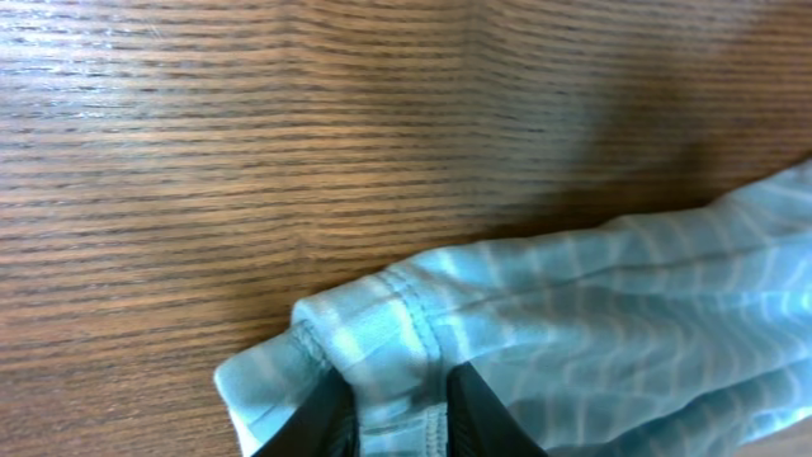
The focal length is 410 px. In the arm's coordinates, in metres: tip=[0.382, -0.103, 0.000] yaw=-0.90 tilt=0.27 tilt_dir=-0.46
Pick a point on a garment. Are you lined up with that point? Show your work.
Garment: pixel (629, 324)
Where the gripper would land: (403, 375)
Gap right in the image: about 0.064 m
Gap up in the image: about 0.002 m
Image right, in the arm's axes = (cos(yaw), sin(yaw)) = (cos(-0.90), sin(-0.90)) = (0.622, -0.783)
Image up, in the arm's axes = (-sin(yaw), cos(yaw)) = (0.783, 0.622)
Move = gap right * image right + gap up * image up = 0.064 * (0.622, -0.783) + 0.002 * (0.783, 0.622) = (0.041, -0.049) m
Target = tip + move = (0.382, -0.103) + (0.041, -0.049) = (0.423, -0.152) m
Length of the move = sqrt(0.041^2 + (-0.049)^2) = 0.064 m
Lined up (within 0.02 m)? 0.064 >= 0.02, so no
